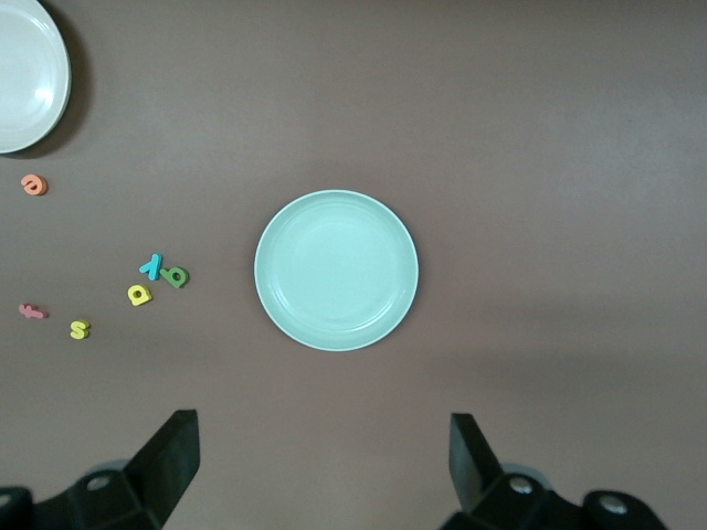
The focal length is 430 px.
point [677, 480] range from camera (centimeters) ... 56.5
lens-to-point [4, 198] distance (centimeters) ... 54.8
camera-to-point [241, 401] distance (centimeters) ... 57.7
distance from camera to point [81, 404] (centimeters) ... 59.0
